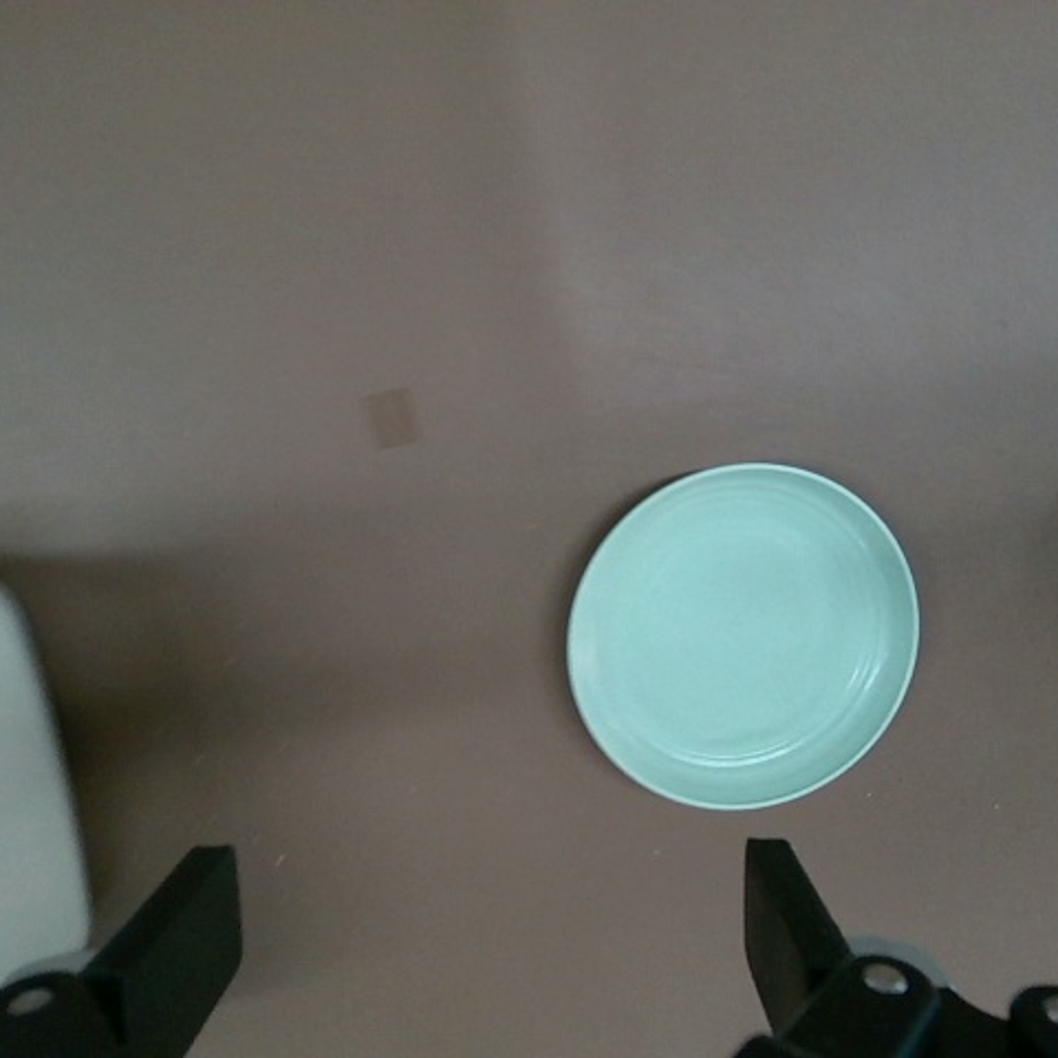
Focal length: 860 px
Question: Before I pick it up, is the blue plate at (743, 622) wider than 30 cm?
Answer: No

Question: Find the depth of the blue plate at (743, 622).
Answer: 49.1 cm from the camera.

